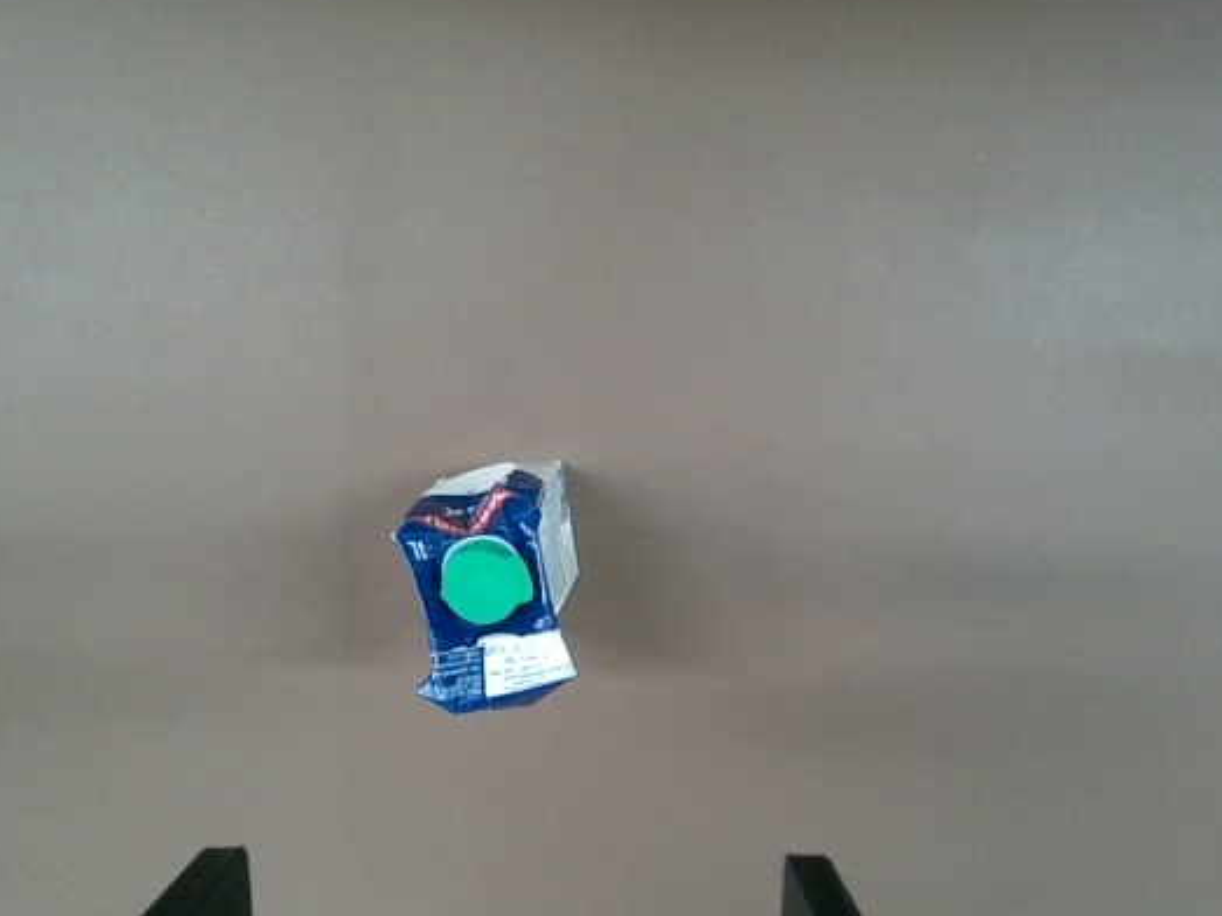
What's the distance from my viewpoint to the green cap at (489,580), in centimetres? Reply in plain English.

Seen from the camera, the green cap at (489,580) lies at a depth of 34.1cm.

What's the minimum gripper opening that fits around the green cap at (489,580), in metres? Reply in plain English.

A gripper closing on the green cap at (489,580) needs an opening of about 0.033m.

